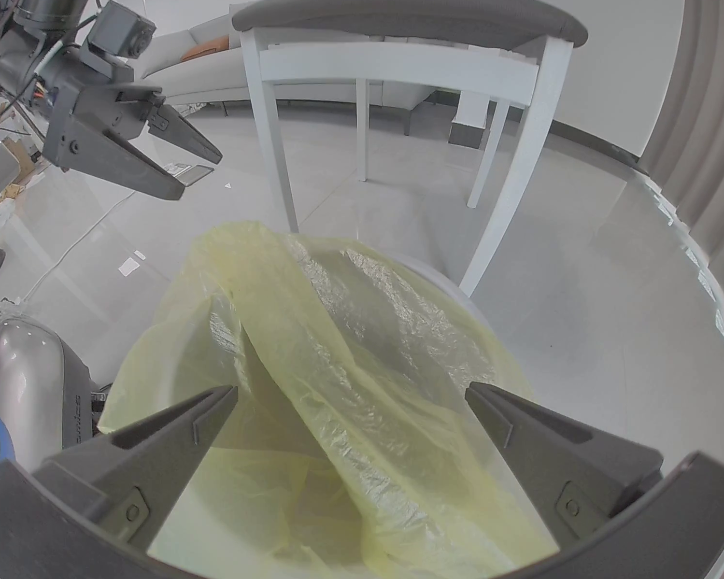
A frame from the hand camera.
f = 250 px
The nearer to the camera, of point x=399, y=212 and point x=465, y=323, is point x=465, y=323.
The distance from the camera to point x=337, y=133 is 99.9 centimetres.
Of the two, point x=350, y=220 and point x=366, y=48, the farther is point x=350, y=220.
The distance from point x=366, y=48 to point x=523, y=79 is 15.5 centimetres.
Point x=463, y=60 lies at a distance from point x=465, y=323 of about 23.3 centimetres.
